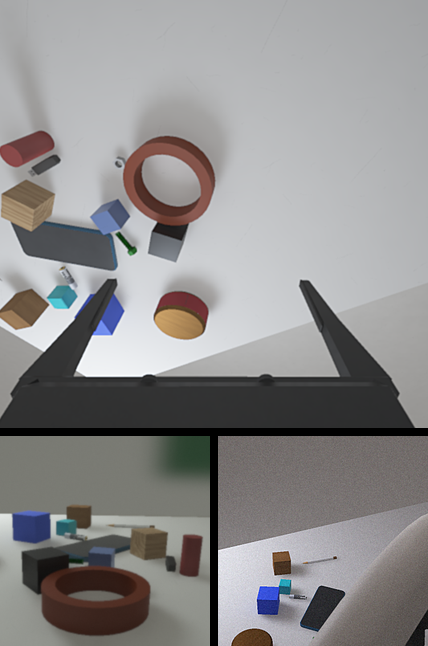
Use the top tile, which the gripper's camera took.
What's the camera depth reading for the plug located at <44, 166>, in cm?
31.0 cm

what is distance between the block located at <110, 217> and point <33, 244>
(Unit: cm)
17.5 cm

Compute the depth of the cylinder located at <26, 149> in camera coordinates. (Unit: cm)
27.1 cm

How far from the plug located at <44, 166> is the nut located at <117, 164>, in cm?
8.8 cm

